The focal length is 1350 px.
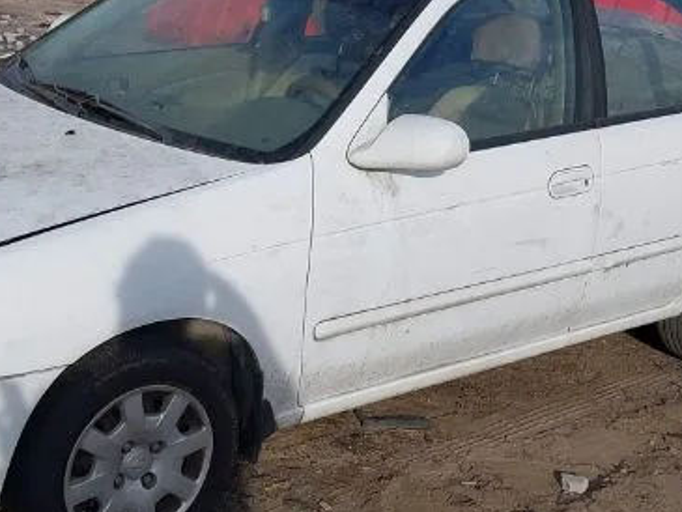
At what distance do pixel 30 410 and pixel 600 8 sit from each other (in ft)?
8.37

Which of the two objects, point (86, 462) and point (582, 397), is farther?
point (582, 397)

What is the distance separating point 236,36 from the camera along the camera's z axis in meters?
4.46

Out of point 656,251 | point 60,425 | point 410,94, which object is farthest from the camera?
point 656,251

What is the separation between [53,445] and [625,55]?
8.37 ft

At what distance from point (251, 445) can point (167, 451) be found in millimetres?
368

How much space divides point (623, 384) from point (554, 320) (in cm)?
88

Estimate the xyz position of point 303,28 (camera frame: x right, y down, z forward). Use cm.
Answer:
(-12, -73, 436)

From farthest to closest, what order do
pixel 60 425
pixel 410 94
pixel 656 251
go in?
pixel 656 251 → pixel 410 94 → pixel 60 425

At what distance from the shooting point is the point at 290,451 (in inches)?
180

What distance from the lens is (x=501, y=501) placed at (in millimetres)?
4420

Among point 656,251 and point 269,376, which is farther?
point 656,251

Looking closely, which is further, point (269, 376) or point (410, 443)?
point (410, 443)

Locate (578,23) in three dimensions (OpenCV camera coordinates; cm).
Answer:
(80, -79, 469)

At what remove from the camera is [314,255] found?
12.6 feet

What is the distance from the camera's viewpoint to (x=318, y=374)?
4.01 metres

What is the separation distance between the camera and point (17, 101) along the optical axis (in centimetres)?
426

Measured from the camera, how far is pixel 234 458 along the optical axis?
3863 millimetres

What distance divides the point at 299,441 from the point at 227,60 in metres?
1.32

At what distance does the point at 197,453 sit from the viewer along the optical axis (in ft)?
12.2

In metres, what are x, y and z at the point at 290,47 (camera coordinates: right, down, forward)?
(-0.16, -0.66, 4.30)

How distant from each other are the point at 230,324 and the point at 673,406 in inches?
90.4

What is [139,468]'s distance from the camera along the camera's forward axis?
3606 mm
